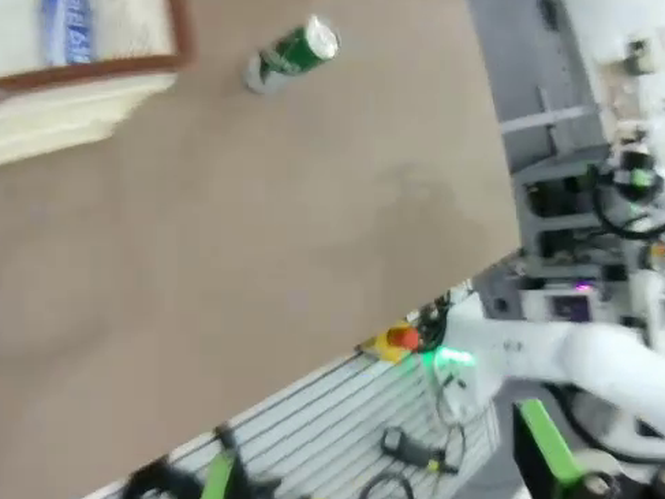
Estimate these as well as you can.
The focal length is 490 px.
> Between point 393,6 and the table at 231,254, what's the distance (mm)? Digits only.
532
> distance from camera to the table at 231,254 (mm)? Digits only.
580
> Point 111,239 — depth (mm)? Digits only.
483
> Given point 393,6 and point 541,252, return the one farther from the camera.
point 541,252
> Find the depth of point 526,36. (Unit: mm) Digits only.
3437
